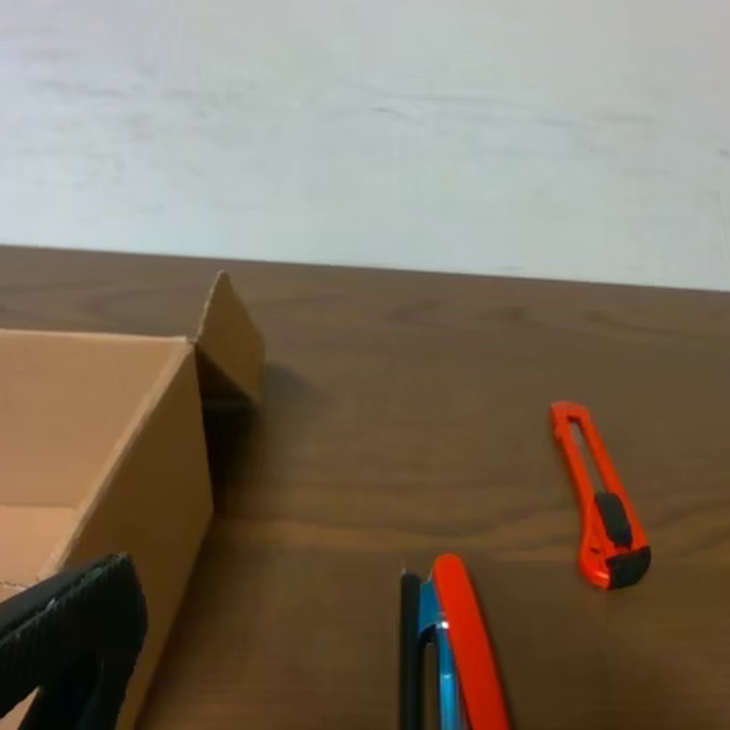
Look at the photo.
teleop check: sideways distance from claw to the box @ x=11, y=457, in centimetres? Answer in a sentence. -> With respect to the gripper tips, the lateral displacement of the box @ x=11, y=457 is 21 cm to the left.
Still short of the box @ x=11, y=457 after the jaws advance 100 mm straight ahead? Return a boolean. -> True
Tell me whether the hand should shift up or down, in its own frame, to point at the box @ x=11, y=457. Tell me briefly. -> Shift down.
